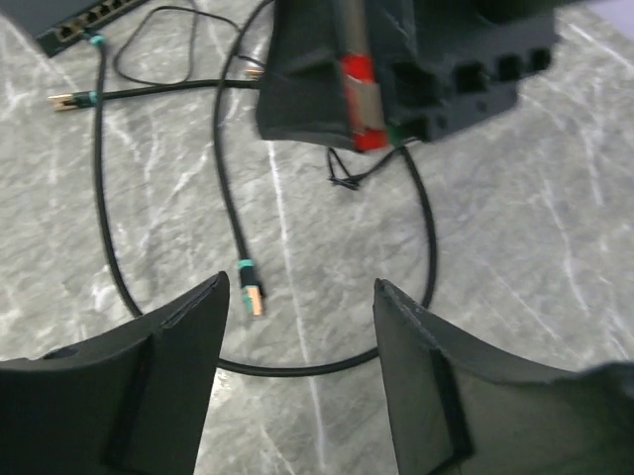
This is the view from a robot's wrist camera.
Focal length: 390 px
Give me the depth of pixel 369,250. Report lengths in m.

0.307 meters.

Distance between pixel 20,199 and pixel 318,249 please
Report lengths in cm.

24.7 centimeters.

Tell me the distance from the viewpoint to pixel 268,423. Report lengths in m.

0.256 meters.

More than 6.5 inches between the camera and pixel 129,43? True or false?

True.

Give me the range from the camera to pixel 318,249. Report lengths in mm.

306 millimeters.

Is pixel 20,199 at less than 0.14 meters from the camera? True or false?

False.

